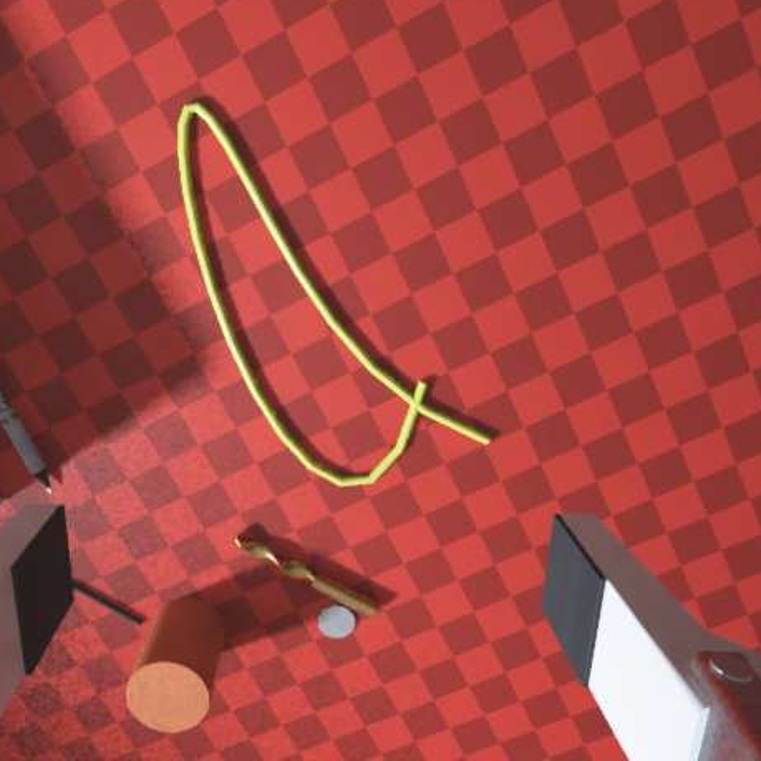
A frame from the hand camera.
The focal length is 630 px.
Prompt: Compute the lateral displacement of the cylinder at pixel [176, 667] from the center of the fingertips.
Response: Something like 0.064 meters left.

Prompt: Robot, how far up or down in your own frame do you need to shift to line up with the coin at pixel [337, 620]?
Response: Nudge it 0.163 meters down.

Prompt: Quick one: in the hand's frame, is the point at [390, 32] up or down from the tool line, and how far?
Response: Jog 0.134 meters up.

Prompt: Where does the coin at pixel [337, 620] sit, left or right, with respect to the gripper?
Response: Right, I think.

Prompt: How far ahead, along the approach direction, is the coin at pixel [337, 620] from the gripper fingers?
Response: 0.188 meters in the pointing direction.

